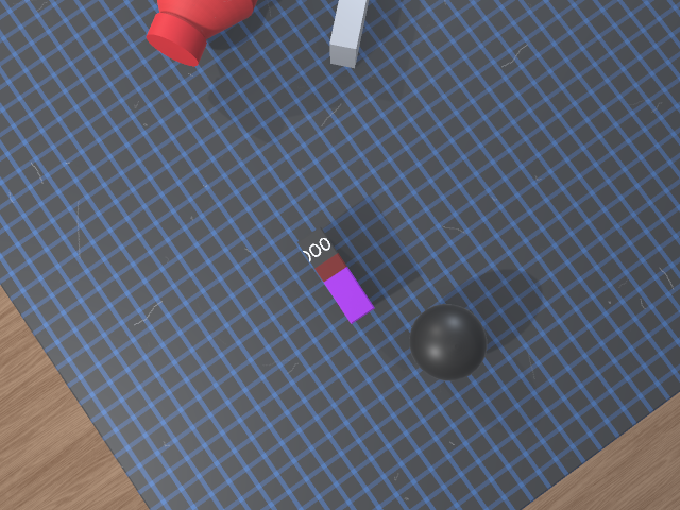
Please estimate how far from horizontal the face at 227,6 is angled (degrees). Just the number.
75
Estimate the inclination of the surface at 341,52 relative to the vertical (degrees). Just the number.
0
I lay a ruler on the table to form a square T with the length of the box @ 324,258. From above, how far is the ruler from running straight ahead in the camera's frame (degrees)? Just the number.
56
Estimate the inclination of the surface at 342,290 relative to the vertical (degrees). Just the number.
90
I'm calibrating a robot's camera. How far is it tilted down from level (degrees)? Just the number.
86
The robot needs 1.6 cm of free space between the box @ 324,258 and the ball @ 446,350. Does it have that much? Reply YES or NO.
YES
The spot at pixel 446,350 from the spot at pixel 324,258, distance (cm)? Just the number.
8.2
